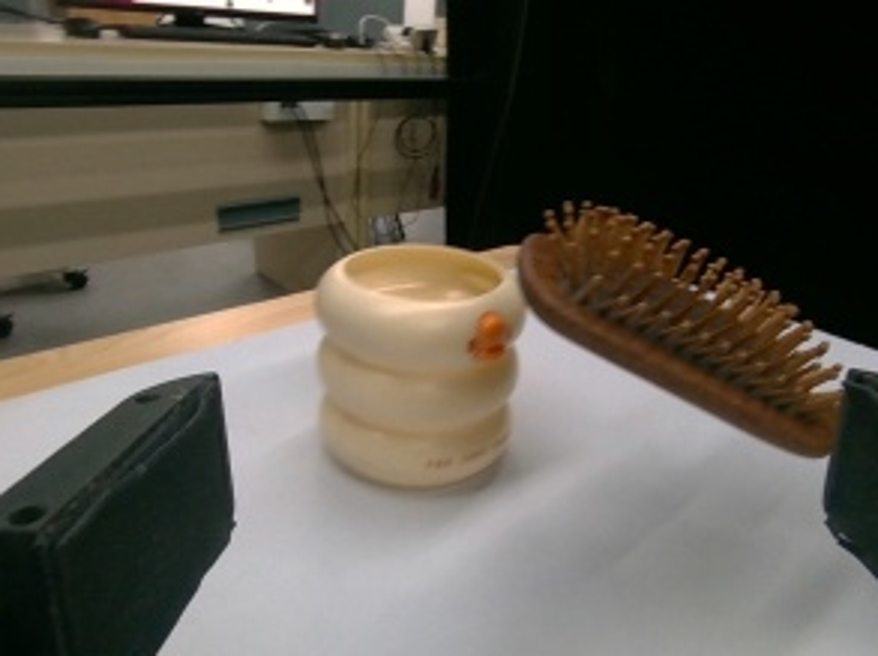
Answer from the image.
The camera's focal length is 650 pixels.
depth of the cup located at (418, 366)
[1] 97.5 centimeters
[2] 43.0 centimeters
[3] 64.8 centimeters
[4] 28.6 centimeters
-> [4] 28.6 centimeters
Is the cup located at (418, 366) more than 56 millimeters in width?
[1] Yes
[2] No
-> [1] Yes
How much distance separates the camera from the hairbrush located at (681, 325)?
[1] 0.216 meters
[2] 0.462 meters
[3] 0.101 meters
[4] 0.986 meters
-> [1] 0.216 meters
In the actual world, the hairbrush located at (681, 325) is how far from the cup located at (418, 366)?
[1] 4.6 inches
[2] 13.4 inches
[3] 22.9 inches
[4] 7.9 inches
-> [1] 4.6 inches
